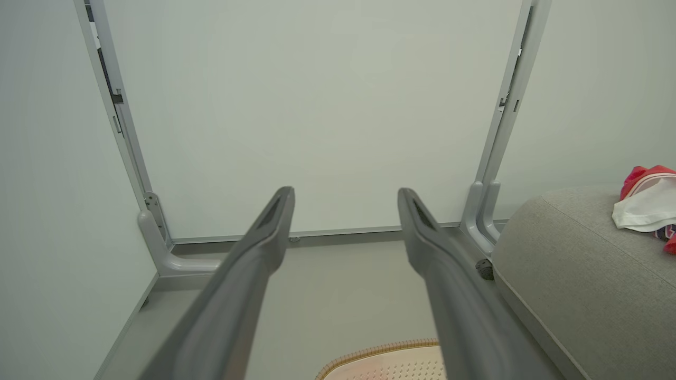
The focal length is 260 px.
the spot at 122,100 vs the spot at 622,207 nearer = The spot at 622,207.
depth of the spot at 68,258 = 38.4 cm.
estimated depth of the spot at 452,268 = 7.1 cm.
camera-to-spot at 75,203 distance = 40.1 cm.
